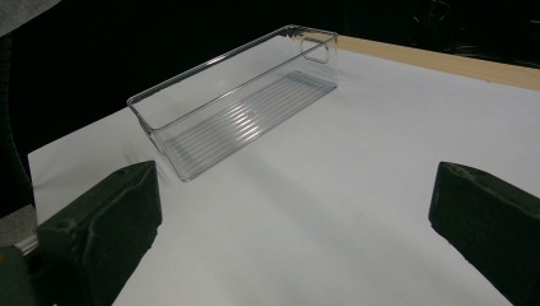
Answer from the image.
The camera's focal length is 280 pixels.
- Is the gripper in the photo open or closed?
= It is open
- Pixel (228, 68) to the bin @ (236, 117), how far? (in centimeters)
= 17.2
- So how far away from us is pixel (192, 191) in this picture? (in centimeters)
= 28.8
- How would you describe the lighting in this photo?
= The lighting is fairly dim, with a dark background and a bright reflection on the clear plastic.
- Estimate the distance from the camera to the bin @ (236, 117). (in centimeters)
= 37.7
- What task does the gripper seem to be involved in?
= Possibly approaching a clear container
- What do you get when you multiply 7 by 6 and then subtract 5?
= You get 37, because 7 times 6 is 42 and 42 minus 5 is 37.
